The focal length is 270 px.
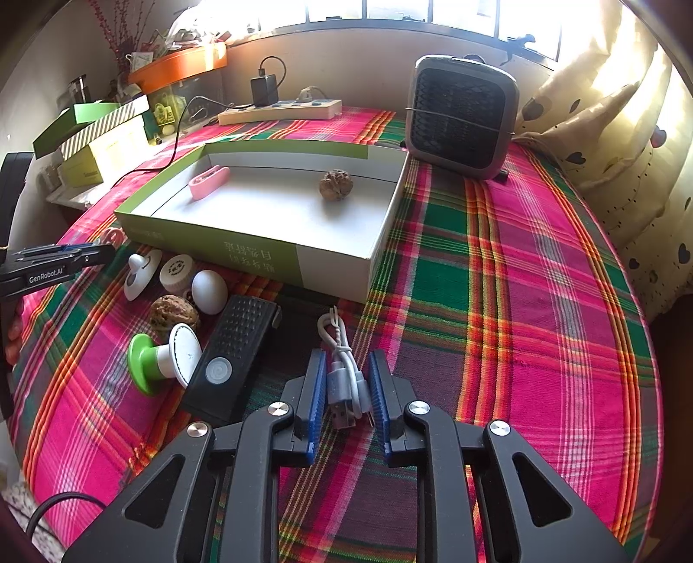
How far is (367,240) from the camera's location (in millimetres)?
182

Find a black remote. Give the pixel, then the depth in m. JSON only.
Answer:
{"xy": [231, 355], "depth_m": 0.107}

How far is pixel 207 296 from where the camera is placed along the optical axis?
13.1cm

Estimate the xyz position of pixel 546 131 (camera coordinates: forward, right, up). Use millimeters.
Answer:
(309, 361, 286)

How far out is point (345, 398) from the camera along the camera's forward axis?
0.104m

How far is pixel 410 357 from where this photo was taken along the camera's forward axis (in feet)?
0.427

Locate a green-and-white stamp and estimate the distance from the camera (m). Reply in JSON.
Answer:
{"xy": [162, 356], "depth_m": 0.101}

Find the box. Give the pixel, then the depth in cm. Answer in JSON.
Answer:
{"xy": [333, 263], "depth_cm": 13.0}

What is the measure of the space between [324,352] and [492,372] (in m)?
0.089

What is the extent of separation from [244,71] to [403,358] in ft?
2.471

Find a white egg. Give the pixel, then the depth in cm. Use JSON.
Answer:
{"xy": [209, 290], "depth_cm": 13.2}

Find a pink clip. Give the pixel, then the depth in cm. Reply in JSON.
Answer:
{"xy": [209, 182], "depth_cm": 22.6}

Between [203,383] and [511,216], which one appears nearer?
[203,383]

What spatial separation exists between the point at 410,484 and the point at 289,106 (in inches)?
20.85

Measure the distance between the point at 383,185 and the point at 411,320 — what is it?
142mm

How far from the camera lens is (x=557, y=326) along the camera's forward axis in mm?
136

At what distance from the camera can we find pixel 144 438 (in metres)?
0.096

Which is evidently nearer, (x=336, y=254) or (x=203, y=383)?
(x=203, y=383)

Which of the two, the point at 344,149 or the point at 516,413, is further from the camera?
the point at 344,149

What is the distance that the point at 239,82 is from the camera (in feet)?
1.656

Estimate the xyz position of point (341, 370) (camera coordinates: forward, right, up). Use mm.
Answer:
(111, -1, -34)

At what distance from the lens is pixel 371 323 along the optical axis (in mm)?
143

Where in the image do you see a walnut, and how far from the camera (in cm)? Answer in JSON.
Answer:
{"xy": [336, 184], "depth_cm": 19.7}
